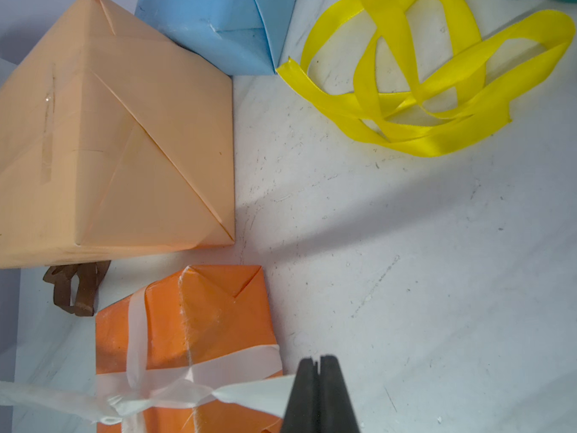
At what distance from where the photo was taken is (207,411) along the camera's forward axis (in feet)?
0.581

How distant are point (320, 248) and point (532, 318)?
0.456 ft

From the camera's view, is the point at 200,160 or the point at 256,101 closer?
the point at 200,160

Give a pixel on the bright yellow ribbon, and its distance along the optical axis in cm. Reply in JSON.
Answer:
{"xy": [434, 93], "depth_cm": 17.9}

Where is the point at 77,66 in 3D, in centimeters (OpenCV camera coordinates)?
(-13.9, -9.3, 20.2)

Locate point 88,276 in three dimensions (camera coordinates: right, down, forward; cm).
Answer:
(-28.4, 8.0, 44.3)

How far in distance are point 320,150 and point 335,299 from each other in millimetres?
113

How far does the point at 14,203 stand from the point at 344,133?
26.9 centimetres

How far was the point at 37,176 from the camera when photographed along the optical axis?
0.226 m

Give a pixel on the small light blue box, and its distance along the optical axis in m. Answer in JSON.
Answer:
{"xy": [217, 8], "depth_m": 0.212}

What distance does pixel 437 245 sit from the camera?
17.7cm

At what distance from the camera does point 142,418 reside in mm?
202

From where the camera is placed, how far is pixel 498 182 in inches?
6.29

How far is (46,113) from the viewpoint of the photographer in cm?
22.4

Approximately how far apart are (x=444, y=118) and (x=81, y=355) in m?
0.548

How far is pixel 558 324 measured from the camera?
5.44 inches

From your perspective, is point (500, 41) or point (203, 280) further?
point (203, 280)

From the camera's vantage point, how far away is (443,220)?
176 mm

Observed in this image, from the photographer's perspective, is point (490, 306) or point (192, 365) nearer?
point (490, 306)
